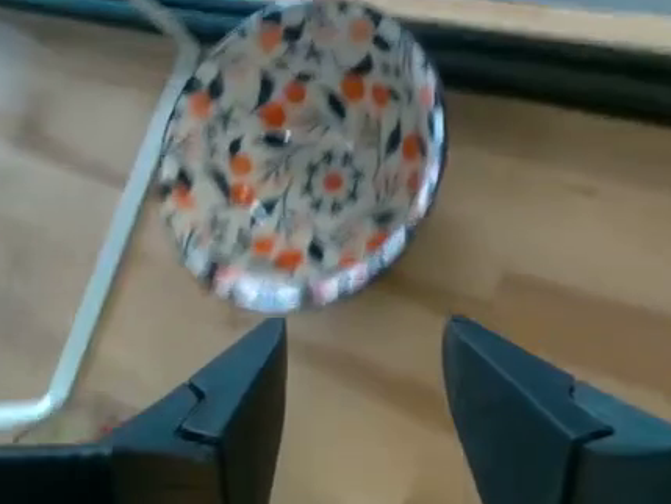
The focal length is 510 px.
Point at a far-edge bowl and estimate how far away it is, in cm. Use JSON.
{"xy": [304, 146], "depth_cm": 24.0}
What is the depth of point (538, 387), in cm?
7.3
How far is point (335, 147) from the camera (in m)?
0.23
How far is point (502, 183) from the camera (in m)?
0.21
